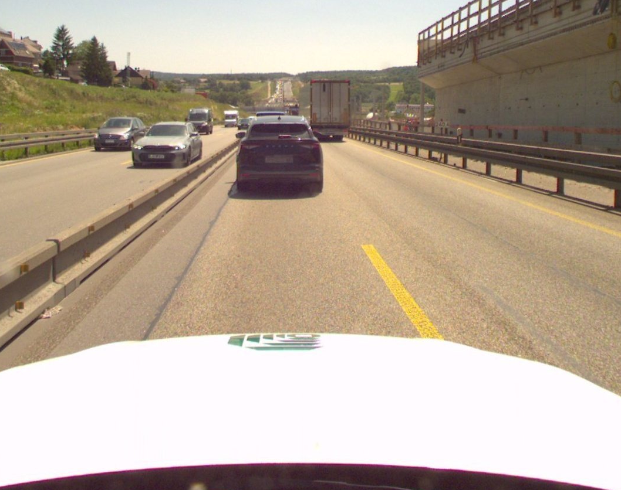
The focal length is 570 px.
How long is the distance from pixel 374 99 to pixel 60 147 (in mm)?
39360

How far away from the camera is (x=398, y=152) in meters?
25.9

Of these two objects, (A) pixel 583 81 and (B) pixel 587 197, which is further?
(A) pixel 583 81

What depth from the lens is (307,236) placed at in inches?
297

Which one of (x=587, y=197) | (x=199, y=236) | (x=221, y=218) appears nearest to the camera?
(x=199, y=236)

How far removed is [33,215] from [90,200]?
1638 millimetres

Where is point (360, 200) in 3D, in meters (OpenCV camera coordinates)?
(0.91, -0.85, 10.83)

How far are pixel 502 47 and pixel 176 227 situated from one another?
17445 millimetres

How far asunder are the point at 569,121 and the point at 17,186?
664 inches

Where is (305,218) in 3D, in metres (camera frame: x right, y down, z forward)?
(-0.10, -0.42, 8.93)

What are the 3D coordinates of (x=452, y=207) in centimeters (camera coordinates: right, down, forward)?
(238, -66, 1002)

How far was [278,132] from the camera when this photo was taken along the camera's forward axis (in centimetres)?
1100

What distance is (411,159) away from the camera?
71.0 feet

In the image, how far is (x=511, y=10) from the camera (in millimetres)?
19916

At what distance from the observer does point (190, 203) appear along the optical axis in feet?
34.4

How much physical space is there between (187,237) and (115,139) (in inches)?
810

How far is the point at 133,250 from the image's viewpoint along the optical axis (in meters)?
6.75

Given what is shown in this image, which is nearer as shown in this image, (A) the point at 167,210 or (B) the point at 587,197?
(A) the point at 167,210

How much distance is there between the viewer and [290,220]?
28.6ft

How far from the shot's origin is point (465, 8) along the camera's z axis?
24919mm

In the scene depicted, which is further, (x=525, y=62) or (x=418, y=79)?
(x=418, y=79)

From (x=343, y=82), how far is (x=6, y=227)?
1280 inches

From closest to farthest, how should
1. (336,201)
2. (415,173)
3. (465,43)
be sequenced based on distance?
1. (336,201)
2. (415,173)
3. (465,43)
